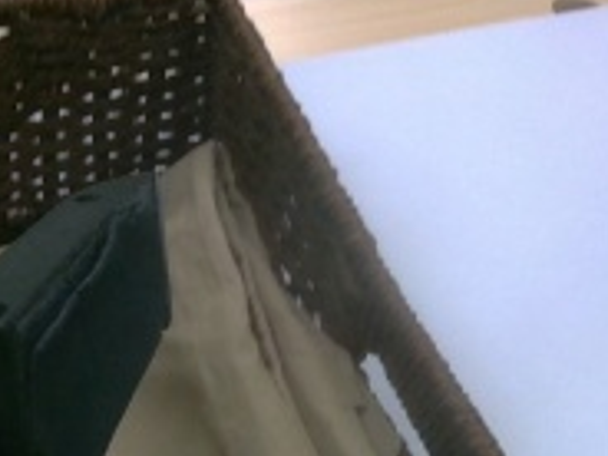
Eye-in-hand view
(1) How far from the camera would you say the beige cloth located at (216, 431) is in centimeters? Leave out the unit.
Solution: 22.3
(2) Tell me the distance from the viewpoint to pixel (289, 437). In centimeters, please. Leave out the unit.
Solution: 21.1
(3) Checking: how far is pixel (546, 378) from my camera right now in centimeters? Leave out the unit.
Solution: 31.7
